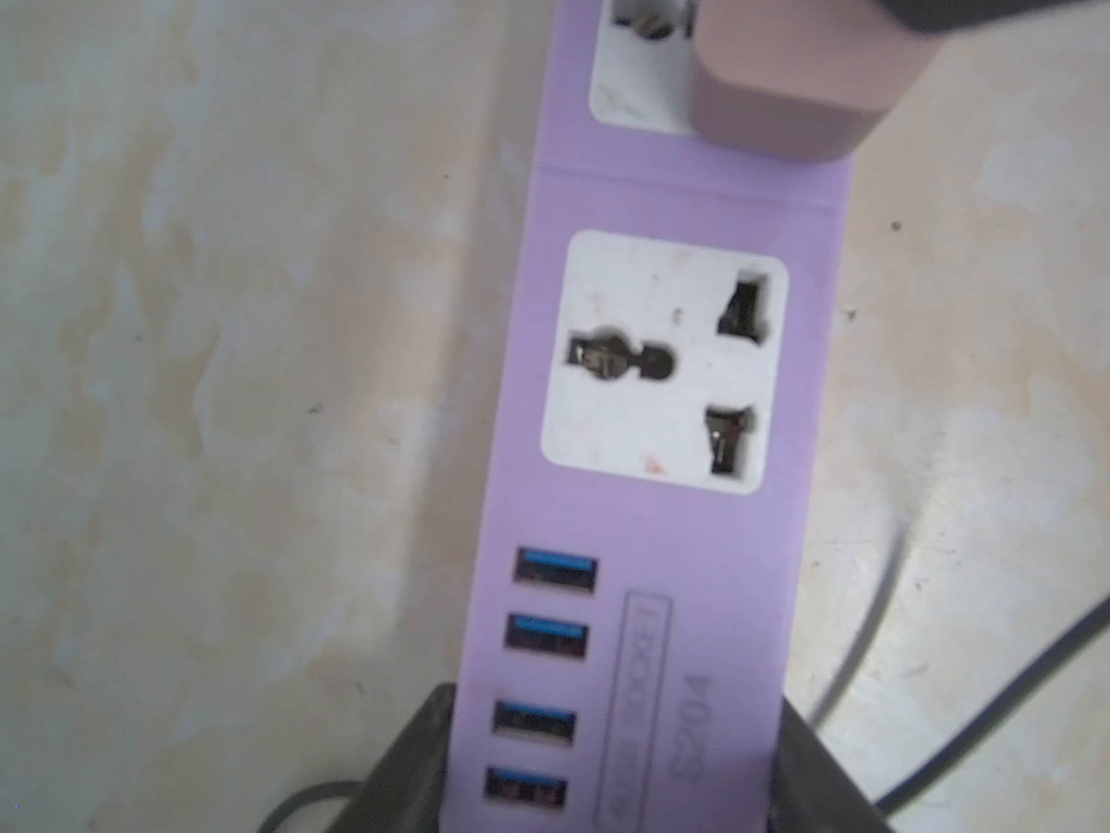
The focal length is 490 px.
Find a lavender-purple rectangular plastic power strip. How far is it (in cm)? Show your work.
Pixel: (673, 687)
Endpoints: (501, 388), (815, 430)
Apparent size = sqrt((815 - 501)^2 + (430 - 388)^2) = 317 px
Real size ≈ 4.4 cm
Depth = focal length * real size / apparent size = 490 * 4.4 / 317 = 6.8 cm
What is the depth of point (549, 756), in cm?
7.0
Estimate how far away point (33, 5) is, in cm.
10.4
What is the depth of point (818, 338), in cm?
6.8
